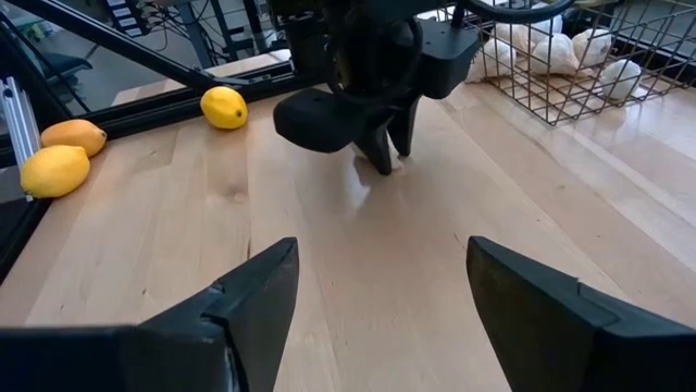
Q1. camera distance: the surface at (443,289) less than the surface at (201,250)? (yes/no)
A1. yes

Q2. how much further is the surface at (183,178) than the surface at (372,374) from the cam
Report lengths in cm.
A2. Depth-wise, the surface at (183,178) exceeds the surface at (372,374) by 19.0cm.

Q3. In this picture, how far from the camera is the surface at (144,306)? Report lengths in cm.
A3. Measured from the camera, the surface at (144,306) is 27.3cm away.

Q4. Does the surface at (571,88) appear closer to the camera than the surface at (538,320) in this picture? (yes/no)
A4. no

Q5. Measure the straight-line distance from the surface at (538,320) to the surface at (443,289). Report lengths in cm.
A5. The straight-line distance between the surface at (538,320) and the surface at (443,289) is 17.6cm.

